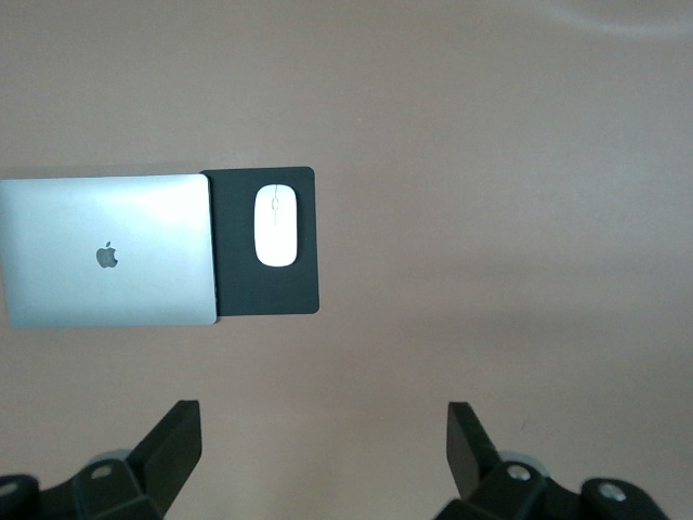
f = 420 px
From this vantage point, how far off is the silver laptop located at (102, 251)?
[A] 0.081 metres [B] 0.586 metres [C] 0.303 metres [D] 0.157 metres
[B]
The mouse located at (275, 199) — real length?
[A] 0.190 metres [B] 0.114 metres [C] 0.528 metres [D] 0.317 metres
[B]
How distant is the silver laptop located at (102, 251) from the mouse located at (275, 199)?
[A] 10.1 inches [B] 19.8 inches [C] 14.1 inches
[A]
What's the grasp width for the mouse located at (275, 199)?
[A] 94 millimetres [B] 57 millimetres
[B]
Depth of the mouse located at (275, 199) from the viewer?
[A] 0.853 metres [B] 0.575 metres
[B]
